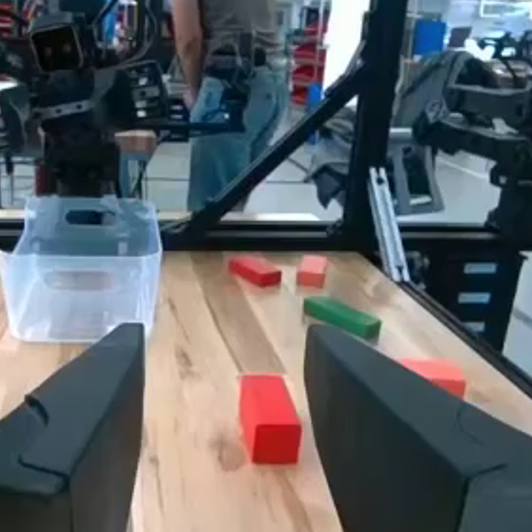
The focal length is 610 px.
Would a ruler show the long red block at (270,421) as wider than 7 centimetres? Return a boolean.
Answer: false
I'm curious how long the long red block at (270,421) is.
Answer: roughly 6.0 centimetres
Tell me the distance between the camera and the smooth red block at (253,268).
Answer: roughly 68.1 centimetres
Need depth of the long red block at (270,421) from the camera.
Answer: roughly 38.0 centimetres
